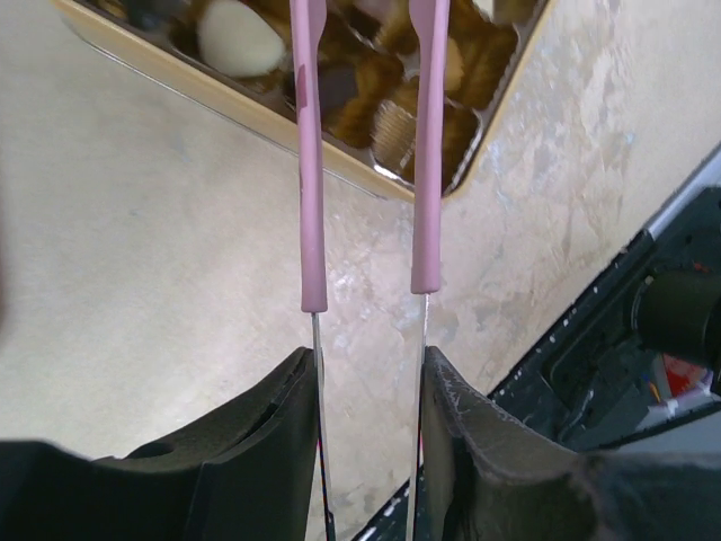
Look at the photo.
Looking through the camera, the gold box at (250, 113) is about 19.7 cm away.
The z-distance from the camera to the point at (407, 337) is 29.0 cm.
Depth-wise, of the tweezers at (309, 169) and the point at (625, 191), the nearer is the tweezers at (309, 169).
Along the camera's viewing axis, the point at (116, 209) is 22.7 cm out.
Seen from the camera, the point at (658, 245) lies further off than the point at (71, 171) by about 11.7 cm.
